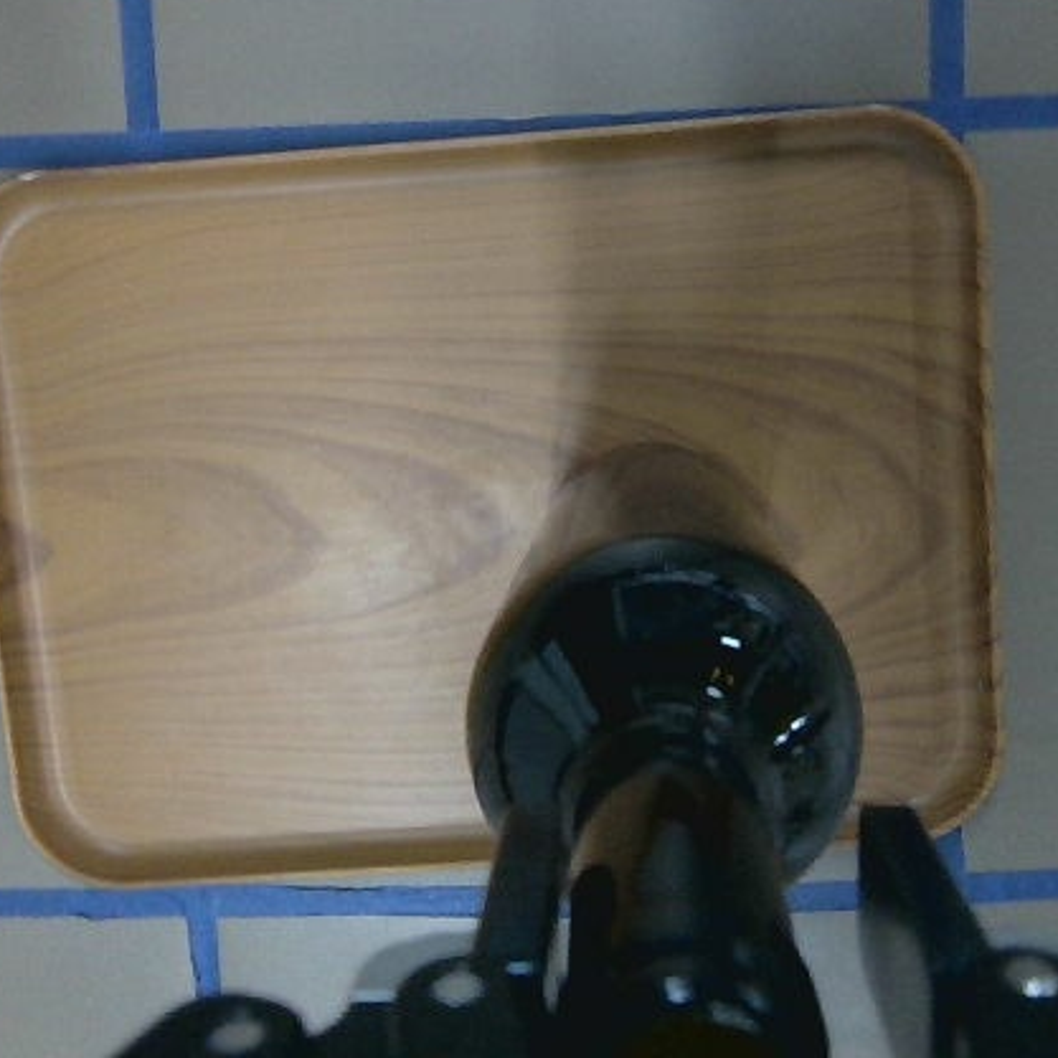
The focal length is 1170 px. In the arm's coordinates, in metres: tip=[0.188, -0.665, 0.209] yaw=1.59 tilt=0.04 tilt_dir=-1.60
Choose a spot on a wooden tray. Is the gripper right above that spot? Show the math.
Wooden tray: at (282, 397)
Going straight down, the gripper lands at: (682, 567)
Offset right in the image ≈ -0.124 m
Offset up in the image ≈ 0.055 m
Image right, in the arm's axes = (cos(yaw), sin(yaw)) = (cos(1.59), sin(1.59)) = (-0.019, 1.000)
Image up, in the arm's axes = (-sin(yaw), cos(yaw)) = (-1.000, -0.019)
Move = offset right × image right + offset up × image up = -0.124 × (-0.019, 1.000) + 0.055 × (-1.000, -0.019) = (-0.053, -0.125) m
New position = tip + move = (0.188, -0.665) + (-0.053, -0.125) = (0.135, -0.790) m
Distance to move = √((-0.053)² + (-0.125)²) = 0.136 m
Lined up (within 0.02 m)? 0.136 ≥ 0.02, so no
